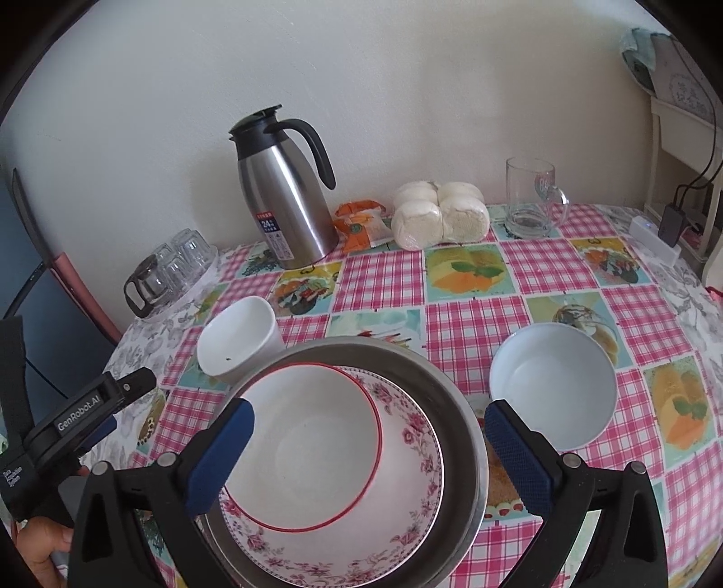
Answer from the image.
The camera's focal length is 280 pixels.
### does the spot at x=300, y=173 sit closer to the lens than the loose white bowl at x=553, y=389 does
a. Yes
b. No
b

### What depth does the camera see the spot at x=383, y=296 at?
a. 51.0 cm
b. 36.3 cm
b

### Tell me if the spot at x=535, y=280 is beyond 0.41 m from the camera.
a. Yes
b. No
b

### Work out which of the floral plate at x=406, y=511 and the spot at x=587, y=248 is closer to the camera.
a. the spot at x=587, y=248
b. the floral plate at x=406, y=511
b

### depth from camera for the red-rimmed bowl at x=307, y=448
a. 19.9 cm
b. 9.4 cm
a

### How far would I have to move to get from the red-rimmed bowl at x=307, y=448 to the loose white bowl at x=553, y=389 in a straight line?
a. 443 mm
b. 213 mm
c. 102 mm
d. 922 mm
b

